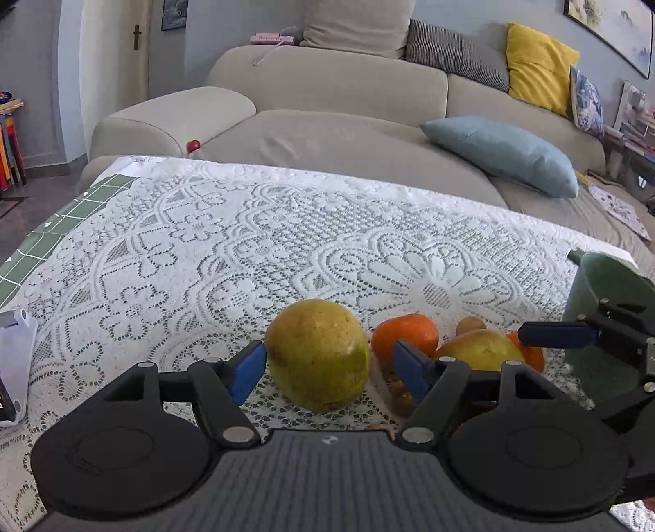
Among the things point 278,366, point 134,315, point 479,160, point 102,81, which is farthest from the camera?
point 102,81

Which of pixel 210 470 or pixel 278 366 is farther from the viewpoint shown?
pixel 278 366

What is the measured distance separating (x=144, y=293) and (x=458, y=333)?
0.890 feet

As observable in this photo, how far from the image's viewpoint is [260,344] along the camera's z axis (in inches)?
5.18

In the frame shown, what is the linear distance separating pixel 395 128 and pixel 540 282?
667mm

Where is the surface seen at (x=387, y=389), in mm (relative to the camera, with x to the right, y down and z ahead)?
(41, 80, 197)

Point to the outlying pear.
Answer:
(318, 354)

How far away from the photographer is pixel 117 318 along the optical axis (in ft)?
0.689

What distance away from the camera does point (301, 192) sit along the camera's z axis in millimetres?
425

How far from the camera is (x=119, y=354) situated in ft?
0.608

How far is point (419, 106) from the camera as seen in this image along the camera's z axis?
1027mm

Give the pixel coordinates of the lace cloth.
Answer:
(286, 254)

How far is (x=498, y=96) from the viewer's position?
98.5cm

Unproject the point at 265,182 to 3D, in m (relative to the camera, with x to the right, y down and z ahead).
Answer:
(-0.097, -0.138, 0.445)

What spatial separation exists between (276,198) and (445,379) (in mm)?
361

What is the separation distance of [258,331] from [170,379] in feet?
0.467

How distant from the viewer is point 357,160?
56.7 cm

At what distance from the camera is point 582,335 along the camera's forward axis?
0.137 metres

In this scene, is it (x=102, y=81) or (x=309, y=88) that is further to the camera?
(x=102, y=81)
